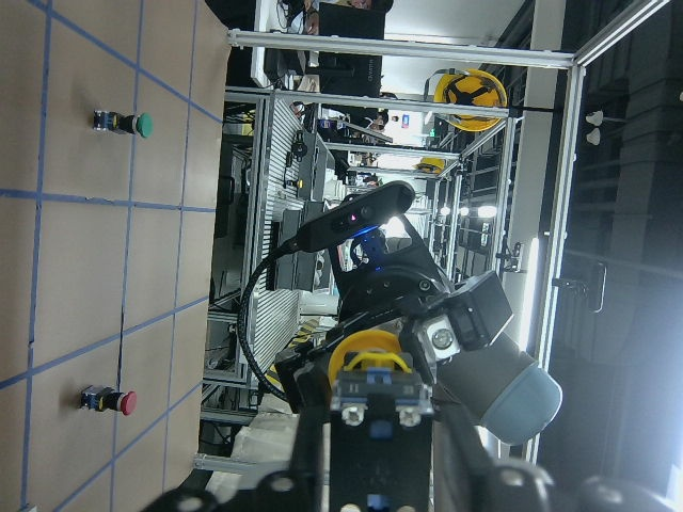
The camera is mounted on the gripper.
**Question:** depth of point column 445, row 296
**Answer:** 24.5 centimeters

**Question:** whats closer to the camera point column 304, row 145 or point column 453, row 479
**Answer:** point column 453, row 479

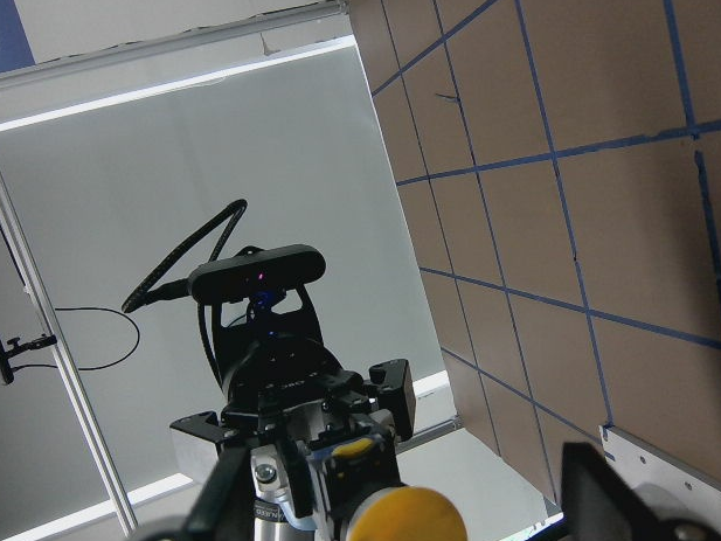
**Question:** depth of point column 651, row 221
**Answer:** 62.7 centimeters

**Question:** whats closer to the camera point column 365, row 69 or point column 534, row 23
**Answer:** point column 534, row 23

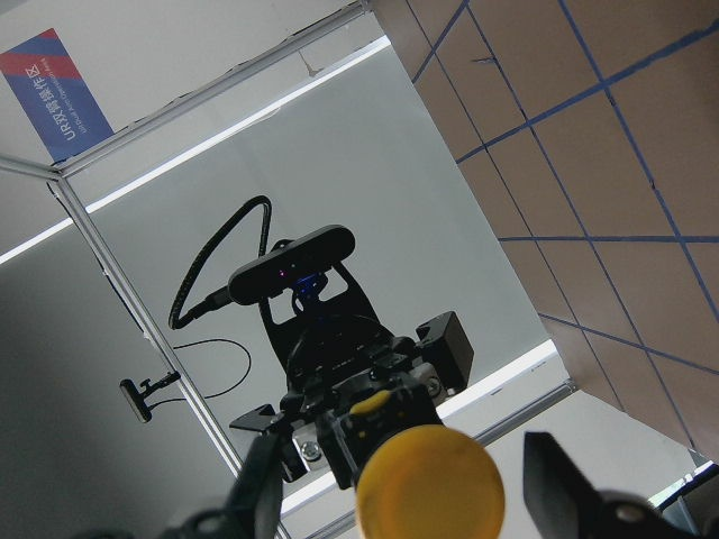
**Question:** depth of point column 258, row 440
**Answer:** 15.3 centimeters

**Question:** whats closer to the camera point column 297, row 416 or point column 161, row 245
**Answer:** point column 297, row 416

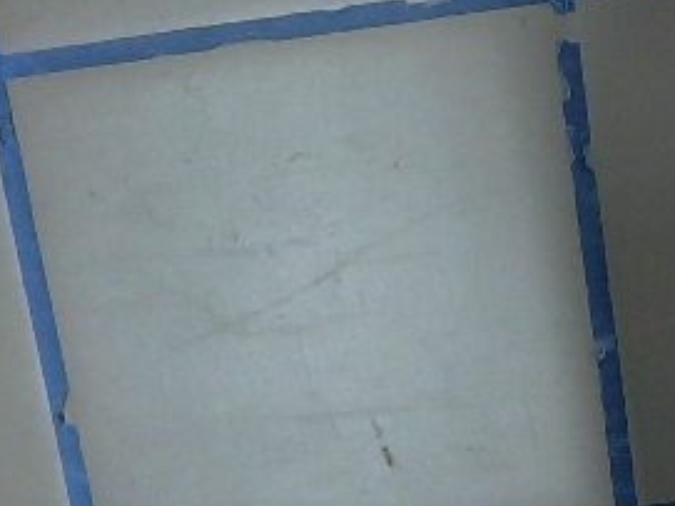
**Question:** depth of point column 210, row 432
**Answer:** 53.1 centimeters

